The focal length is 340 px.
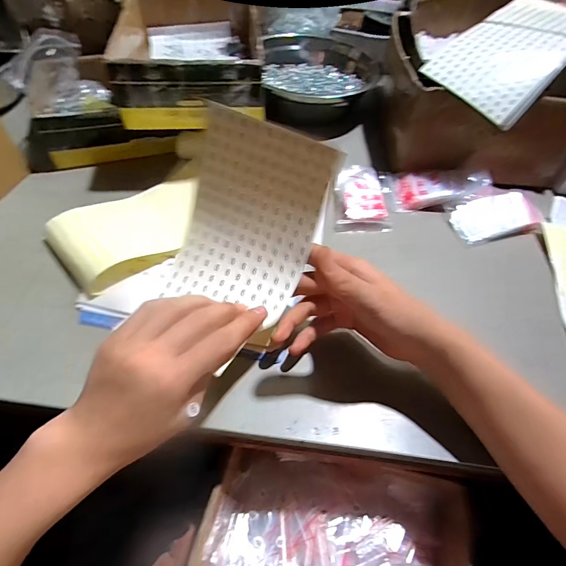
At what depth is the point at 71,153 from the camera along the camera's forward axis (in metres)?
0.48

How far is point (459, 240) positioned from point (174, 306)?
0.39 meters

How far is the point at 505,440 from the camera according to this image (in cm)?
25.5

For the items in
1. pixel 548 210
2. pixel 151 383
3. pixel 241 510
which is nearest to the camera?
pixel 151 383

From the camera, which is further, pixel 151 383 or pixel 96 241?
pixel 96 241

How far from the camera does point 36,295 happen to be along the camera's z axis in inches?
14.87

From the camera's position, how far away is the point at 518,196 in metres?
0.48

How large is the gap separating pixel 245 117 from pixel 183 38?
0.38m

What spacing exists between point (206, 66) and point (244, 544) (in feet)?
1.67

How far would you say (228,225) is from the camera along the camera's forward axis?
334 millimetres

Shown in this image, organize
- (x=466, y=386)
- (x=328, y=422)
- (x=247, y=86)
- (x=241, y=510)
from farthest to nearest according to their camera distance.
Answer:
1. (x=247, y=86)
2. (x=241, y=510)
3. (x=328, y=422)
4. (x=466, y=386)

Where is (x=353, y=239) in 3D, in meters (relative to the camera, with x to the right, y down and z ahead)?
(0.093, -0.057, 0.454)

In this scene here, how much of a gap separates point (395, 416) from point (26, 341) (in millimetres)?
366

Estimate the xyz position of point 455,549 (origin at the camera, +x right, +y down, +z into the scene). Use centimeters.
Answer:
(17.5, 27.0, 33.1)

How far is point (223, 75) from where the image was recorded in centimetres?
40.0

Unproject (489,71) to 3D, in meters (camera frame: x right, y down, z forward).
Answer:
(0.265, -0.270, 0.442)

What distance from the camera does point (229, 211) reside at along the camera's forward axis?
1.087 feet

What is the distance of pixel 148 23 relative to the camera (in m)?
0.55

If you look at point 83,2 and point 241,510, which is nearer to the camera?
point 241,510

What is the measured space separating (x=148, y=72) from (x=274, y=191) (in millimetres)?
212

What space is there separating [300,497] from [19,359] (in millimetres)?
320

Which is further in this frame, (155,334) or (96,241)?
(96,241)

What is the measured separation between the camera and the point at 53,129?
0.46 metres
